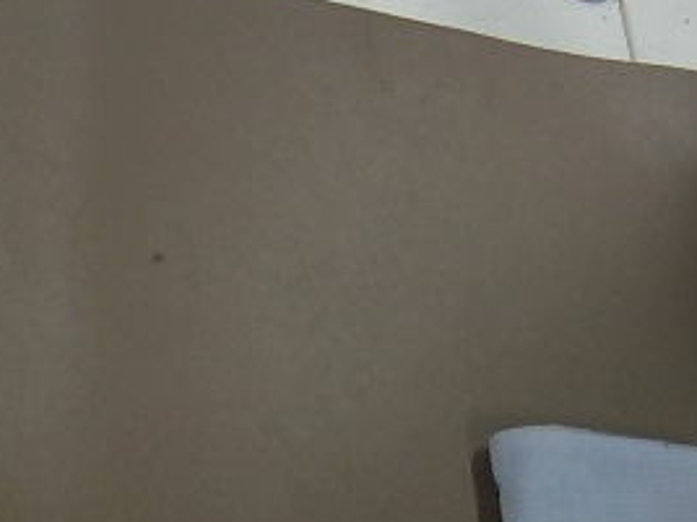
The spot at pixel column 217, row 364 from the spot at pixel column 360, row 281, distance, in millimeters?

59 millimeters

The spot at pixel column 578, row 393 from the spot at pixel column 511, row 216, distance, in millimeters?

66 millimeters

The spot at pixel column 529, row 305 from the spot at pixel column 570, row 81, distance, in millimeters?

104 millimeters

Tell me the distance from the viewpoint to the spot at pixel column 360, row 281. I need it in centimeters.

38.0 centimeters

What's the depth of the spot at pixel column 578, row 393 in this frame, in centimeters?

39.2 centimeters

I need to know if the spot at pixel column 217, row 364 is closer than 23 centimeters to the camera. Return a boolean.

false

